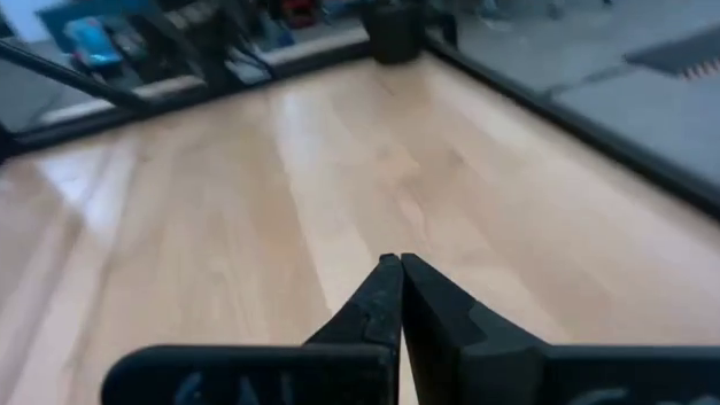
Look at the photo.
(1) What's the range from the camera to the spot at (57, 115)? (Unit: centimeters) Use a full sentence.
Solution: The z-distance from the camera to the spot at (57, 115) is 69.3 centimeters.
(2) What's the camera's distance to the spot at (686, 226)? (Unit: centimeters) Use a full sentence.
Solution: The camera is separated from the spot at (686, 226) by 28.5 centimeters.
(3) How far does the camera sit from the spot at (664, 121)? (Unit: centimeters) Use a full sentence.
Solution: The distance between the lens and the spot at (664, 121) is 192.2 centimeters.
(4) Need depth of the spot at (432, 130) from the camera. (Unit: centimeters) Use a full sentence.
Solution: From the lens, the spot at (432, 130) is about 46.6 centimeters away.
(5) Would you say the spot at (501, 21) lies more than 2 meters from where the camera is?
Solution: yep
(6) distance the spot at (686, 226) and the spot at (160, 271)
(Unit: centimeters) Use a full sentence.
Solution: In the real scene, the spot at (686, 226) and the spot at (160, 271) are separated by 44.8 centimeters, point to point.
